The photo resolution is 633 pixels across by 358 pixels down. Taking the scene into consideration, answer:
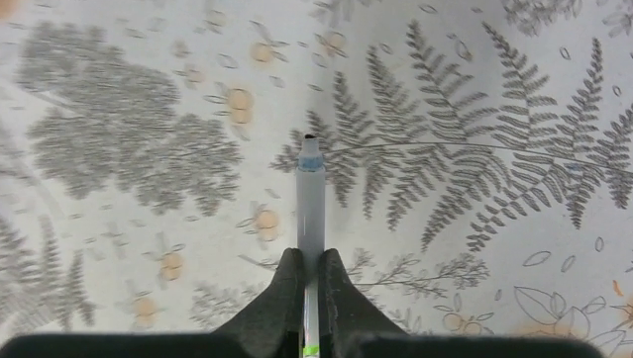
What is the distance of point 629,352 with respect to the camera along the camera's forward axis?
193 millimetres

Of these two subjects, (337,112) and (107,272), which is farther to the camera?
(107,272)

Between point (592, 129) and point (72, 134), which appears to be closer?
point (592, 129)

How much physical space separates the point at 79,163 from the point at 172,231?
62 millimetres

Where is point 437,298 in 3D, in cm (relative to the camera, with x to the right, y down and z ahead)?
(5.9, 5.8, 20.6)

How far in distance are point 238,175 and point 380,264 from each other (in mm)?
83

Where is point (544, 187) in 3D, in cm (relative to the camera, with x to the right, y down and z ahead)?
(10.0, 0.4, 18.7)

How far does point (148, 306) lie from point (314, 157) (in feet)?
0.54

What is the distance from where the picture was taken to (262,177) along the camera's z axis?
0.21 metres

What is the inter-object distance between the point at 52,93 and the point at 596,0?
253mm

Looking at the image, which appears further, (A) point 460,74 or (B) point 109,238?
(B) point 109,238

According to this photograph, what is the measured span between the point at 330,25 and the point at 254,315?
0.14 meters

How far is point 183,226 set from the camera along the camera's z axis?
0.23 meters

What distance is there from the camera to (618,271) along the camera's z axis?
187 mm

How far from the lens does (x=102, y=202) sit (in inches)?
9.12

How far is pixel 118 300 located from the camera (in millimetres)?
244

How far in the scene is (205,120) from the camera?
0.691ft

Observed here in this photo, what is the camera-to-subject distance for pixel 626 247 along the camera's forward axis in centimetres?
18.5

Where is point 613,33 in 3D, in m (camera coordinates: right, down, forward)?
(0.117, -0.057, 0.171)

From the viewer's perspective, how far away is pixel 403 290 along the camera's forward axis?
0.685 ft

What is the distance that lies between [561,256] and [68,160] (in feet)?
0.83
